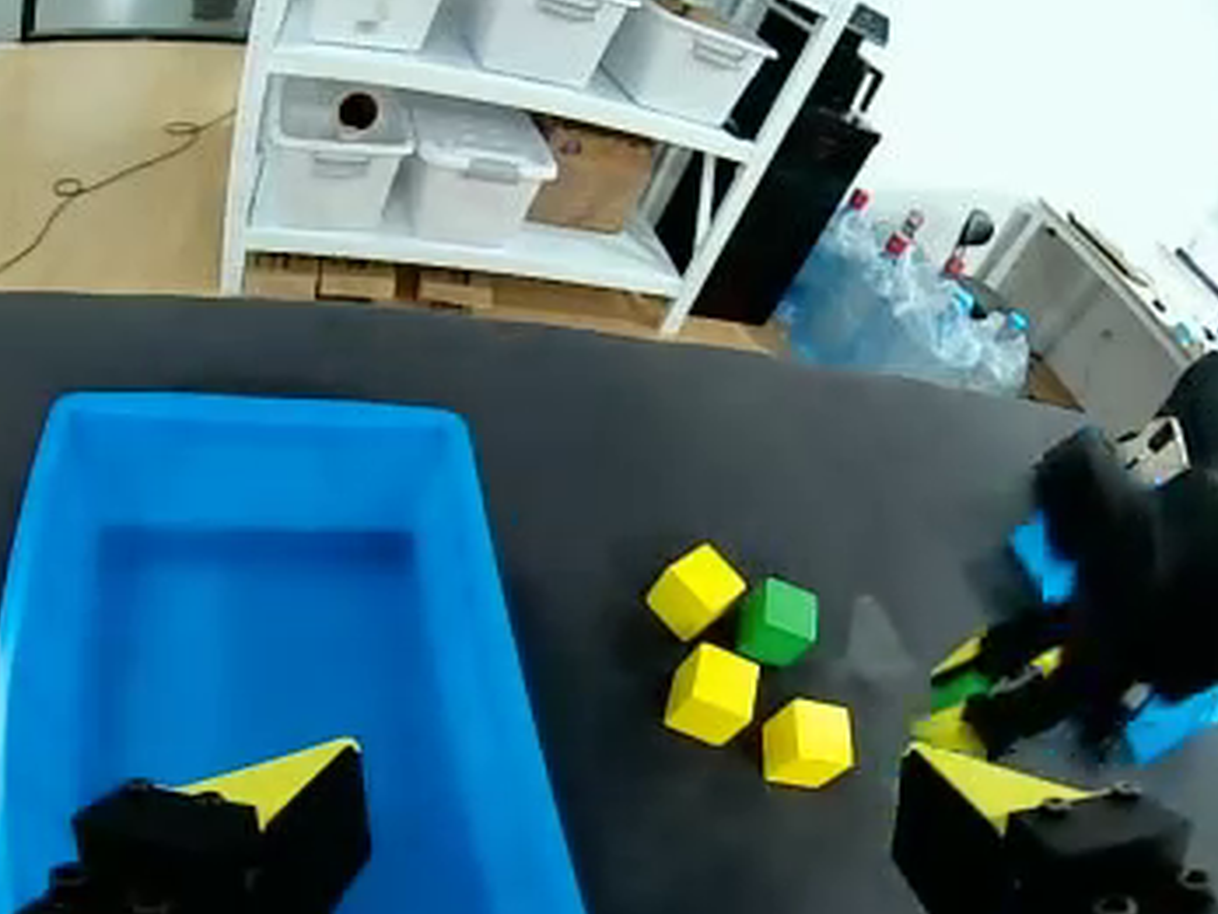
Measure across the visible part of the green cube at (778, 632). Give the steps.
Physical span ≈ 4.4 cm
Edges: (778, 579), (778, 667)
Apparent span = 667 - 579 = 88 px
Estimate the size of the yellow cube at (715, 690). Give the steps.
Physical span ≈ 4.1 cm
Edges: (696, 738), (730, 654)
Apparent span = sqrt((730 - 696)^2 + (738 - 654)^2) = 91 px
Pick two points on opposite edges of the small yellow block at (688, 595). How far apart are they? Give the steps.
Physical span ≈ 4.0 cm
Edges: (663, 621), (722, 562)
Apparent span = sqrt((722 - 663)^2 + (621 - 562)^2) = 83 px
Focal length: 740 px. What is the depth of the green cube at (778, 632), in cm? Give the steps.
Distance = focal length * physical span / apparent span = 740 * 4.4 / 88 = 37.0 cm
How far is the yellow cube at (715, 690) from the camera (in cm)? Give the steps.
Distance = focal length * physical span / apparent span = 740 * 4.1 / 91 = 33.3 cm
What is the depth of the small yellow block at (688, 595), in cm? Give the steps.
Distance = focal length * physical span / apparent span = 740 * 4.0 / 83 = 35.7 cm
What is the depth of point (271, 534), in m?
0.29
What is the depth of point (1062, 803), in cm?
7.3
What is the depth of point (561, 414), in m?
0.42
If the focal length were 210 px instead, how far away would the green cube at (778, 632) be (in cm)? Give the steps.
Distance = focal length * physical span / apparent span = 210 * 4.4 / 88 = 10.5 cm
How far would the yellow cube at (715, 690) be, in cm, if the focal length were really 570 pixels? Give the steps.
Distance = focal length * physical span / apparent span = 570 * 4.1 / 91 = 25.7 cm
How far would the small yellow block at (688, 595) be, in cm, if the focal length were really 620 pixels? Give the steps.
Distance = focal length * physical span / apparent span = 620 * 4.0 / 83 = 29.9 cm
